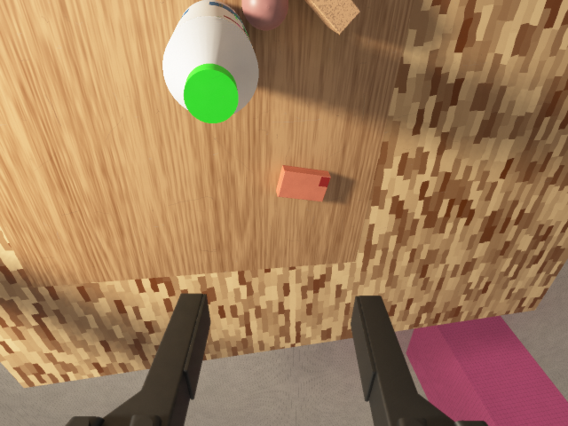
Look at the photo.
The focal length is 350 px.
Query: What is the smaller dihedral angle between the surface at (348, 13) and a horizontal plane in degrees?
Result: 0°
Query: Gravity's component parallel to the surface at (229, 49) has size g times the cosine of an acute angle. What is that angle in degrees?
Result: 29°
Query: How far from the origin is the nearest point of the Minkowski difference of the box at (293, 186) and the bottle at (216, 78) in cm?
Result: 12.1 cm
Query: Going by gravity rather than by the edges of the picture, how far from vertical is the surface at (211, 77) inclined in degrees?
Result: 90°
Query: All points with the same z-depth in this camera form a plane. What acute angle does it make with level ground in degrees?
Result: 37°
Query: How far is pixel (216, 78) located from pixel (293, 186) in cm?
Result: 23.8 cm
